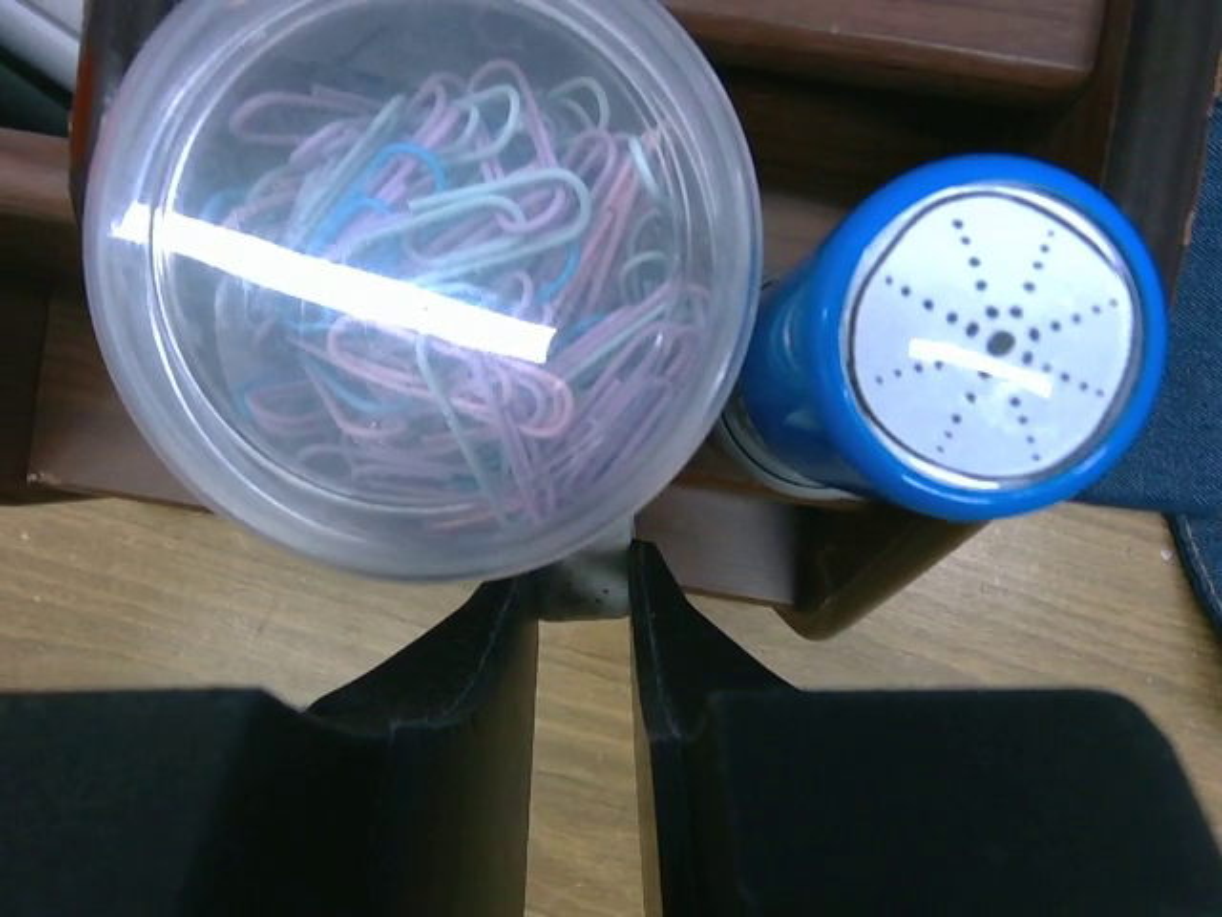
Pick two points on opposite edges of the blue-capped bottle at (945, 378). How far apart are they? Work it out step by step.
True size: about 2.7 cm
Edge pixels: (921, 510), (987, 155)
Size in pixels = sqrt((987 - 921)^2 + (510 - 155)^2) = 361 px
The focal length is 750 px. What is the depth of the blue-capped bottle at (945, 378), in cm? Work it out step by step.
Distance = focal length * true size / size in pixels = 750 * 2.7 / 361 = 5.6 cm
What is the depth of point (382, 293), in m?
0.073
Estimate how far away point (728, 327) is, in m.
0.074
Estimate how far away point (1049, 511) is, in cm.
20.4
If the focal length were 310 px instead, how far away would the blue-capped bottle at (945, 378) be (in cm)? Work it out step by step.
Distance = focal length * true size / size in pixels = 310 * 2.7 / 361 = 2.3 cm
